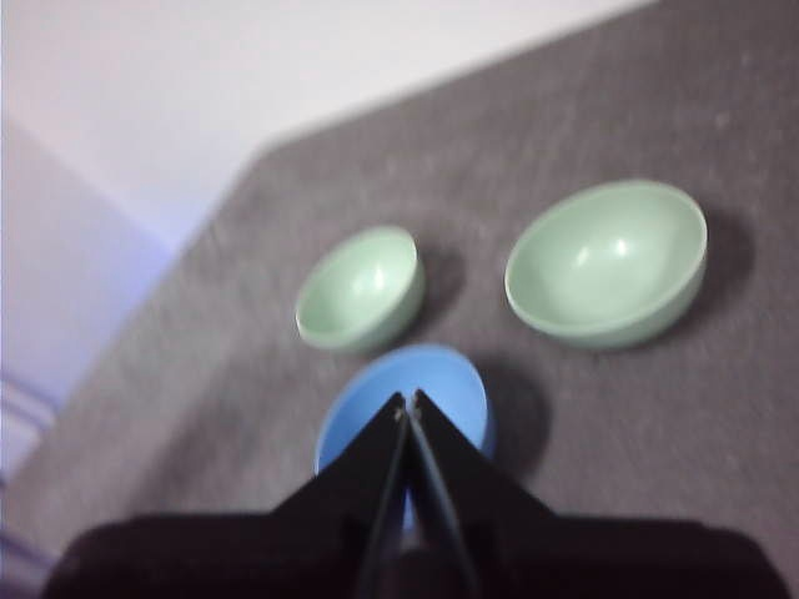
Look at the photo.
Prompt: Does the green bowl seen at [606, 268] measure wider than 8cm across? True or false?
Response: true

Prompt: how far is the green bowl seen at [606, 268] from the blue bowl seen at [433, 368] in real life
Give it in cm. Number only.
Response: 15.8

Prompt: Tell me the distance from the camera to the green bowl seen at [606, 268]. Give it in cm. Number only.
Response: 44.6

